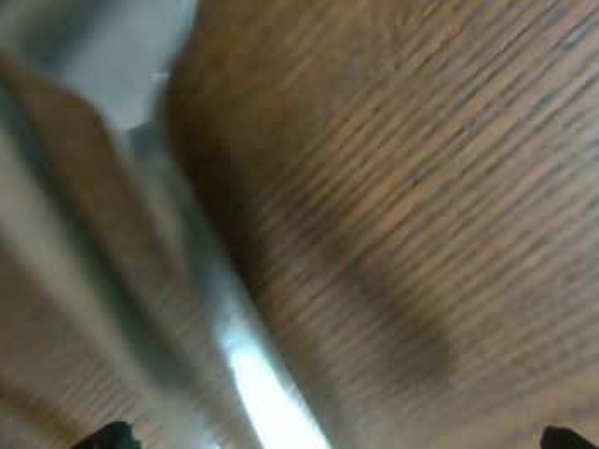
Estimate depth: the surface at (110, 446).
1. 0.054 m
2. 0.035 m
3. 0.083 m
3. 0.083 m
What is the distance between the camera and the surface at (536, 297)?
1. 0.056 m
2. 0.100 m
2. 0.100 m
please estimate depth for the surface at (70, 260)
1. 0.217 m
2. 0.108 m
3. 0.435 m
2. 0.108 m
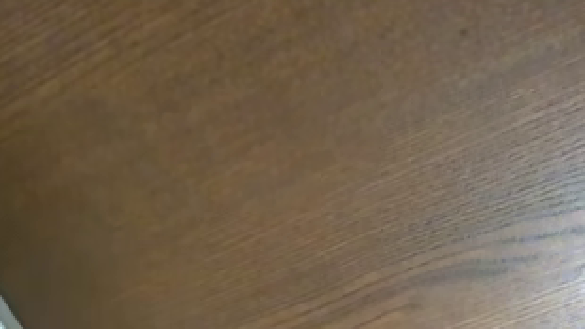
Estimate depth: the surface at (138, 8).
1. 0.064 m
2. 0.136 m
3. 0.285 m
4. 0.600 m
3. 0.285 m
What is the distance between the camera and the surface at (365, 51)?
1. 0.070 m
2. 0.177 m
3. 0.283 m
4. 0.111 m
3. 0.283 m
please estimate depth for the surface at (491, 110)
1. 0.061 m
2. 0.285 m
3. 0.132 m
2. 0.285 m
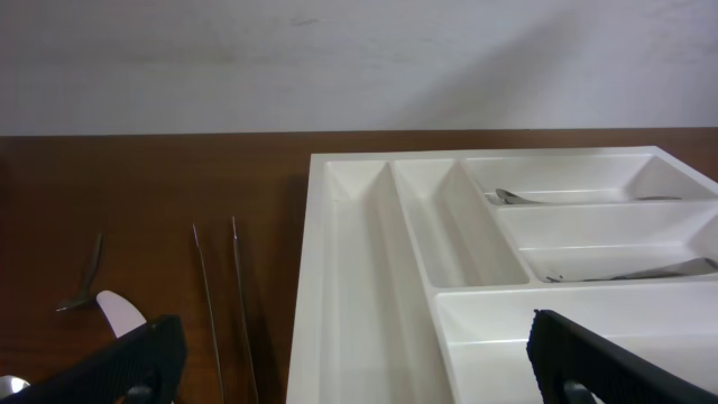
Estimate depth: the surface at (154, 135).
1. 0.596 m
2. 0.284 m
1. 0.596 m
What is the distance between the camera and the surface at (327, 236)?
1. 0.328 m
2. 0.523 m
1. 0.328 m
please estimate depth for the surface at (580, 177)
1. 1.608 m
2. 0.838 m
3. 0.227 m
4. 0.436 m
4. 0.436 m
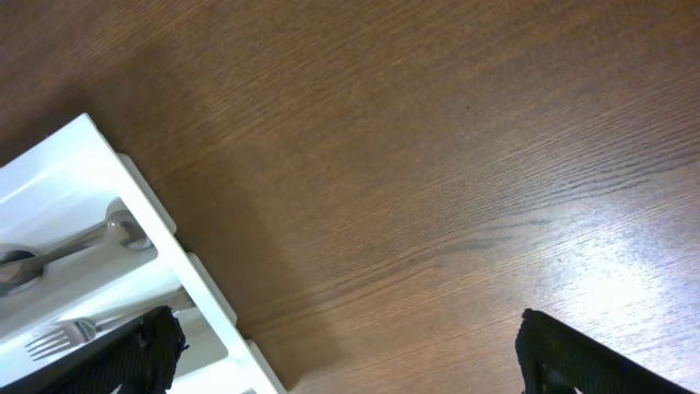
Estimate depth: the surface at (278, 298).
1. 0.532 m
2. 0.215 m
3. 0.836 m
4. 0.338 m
4. 0.338 m
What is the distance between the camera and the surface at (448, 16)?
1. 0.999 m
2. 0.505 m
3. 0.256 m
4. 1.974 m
3. 0.256 m
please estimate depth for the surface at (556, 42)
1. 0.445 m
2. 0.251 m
2. 0.251 m
